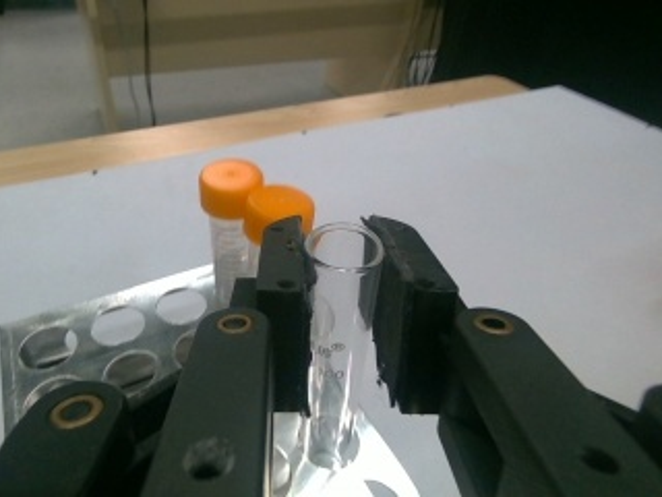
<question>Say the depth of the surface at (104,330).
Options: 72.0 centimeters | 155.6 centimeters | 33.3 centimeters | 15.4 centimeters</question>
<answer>15.4 centimeters</answer>
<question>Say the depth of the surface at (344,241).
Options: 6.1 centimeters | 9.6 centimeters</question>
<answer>9.6 centimeters</answer>
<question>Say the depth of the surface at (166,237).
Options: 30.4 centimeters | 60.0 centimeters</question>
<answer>30.4 centimeters</answer>
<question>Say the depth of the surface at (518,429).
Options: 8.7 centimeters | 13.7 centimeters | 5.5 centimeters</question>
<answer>5.5 centimeters</answer>
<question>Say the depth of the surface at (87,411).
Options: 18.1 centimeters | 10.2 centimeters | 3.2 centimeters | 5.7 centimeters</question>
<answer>5.7 centimeters</answer>
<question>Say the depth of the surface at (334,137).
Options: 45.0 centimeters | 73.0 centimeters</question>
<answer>45.0 centimeters</answer>
